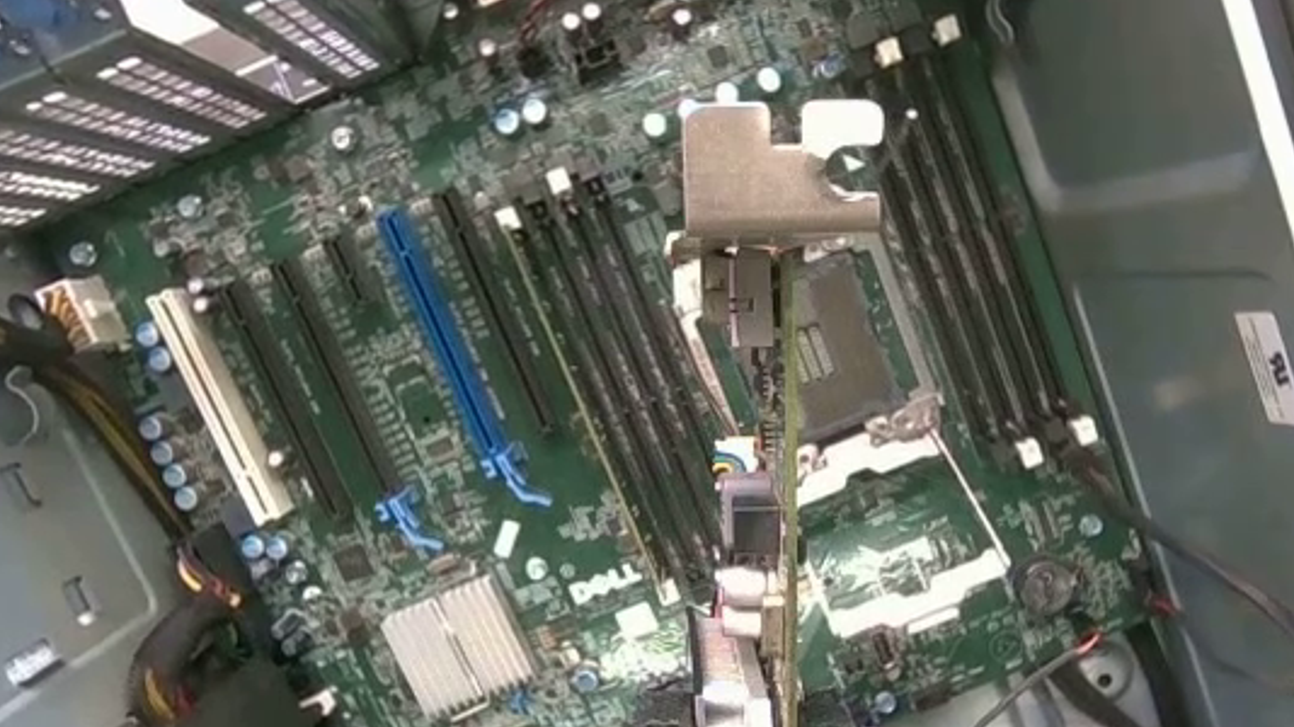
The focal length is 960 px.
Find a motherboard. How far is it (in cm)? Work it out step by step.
Pixel: (425, 362)
Edges: (256, 576), (1021, 189)
Span in pixels = sqrt((1021 - 256)^2 + (576 - 189)^2) = 857 px
Physical span: about 30.5 cm
Depth = focal length * physical span / span in pixels = 960 * 30.5 / 857 = 34.2 cm
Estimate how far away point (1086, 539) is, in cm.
35.3
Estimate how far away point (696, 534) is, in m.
0.344
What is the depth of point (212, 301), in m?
0.327
